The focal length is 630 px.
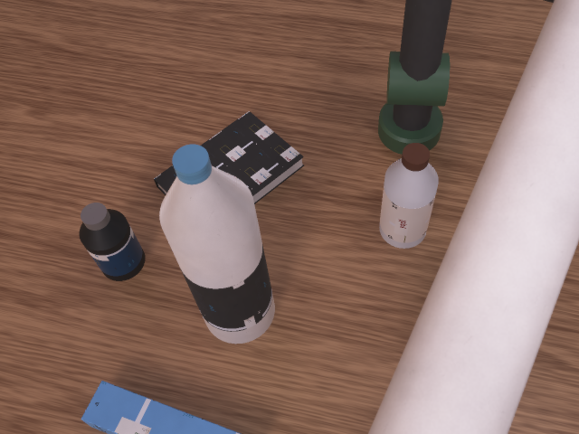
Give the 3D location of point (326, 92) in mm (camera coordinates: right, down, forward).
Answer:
(56, -190, 964)

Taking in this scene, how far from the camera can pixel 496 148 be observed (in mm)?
256

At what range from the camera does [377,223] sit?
0.837 m

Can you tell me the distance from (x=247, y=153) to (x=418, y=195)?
0.274 m

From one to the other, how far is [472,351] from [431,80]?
0.620 metres

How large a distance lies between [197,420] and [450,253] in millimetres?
507

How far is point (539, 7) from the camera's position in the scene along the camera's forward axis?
1.034 m

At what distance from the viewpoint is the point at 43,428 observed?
72.4 centimetres

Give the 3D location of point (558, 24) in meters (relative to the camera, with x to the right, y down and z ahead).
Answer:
(0.114, -0.082, 0.266)

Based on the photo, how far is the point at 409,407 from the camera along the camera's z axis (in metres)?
0.218

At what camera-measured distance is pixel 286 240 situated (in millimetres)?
832

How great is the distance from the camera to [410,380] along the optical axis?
0.736 ft

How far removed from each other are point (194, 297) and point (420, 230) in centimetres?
29.1

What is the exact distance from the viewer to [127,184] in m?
0.896

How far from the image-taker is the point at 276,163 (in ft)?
2.864

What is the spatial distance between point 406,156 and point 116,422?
0.427m

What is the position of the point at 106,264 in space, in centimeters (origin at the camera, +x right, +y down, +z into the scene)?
(-22.3, 5.8, 77.7)
